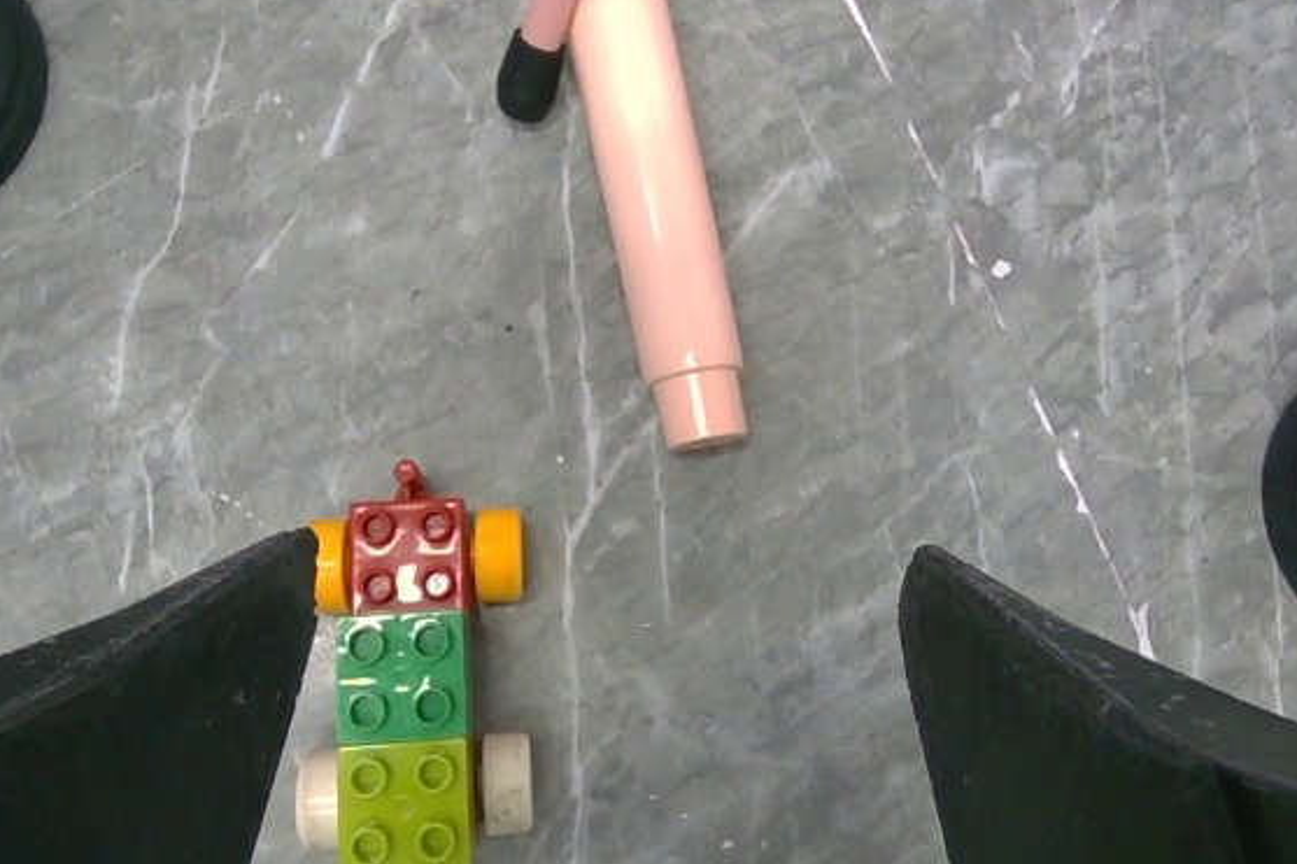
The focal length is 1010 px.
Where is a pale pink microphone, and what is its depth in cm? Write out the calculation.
Pixel: (632, 91)
Edges: (600, 174), (699, 155)
Span in pixels = sqrt((699 - 600)^2 + (174 - 155)^2) = 101 px
Actual span: about 3.1 cm
Distance = focal length * actual span / span in pixels = 1010 * 3.1 / 101 = 31.0 cm
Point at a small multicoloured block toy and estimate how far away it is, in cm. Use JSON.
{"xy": [420, 783], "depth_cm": 24.5}
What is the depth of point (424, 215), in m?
0.33
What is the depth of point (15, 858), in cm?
7.9
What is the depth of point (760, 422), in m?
0.33
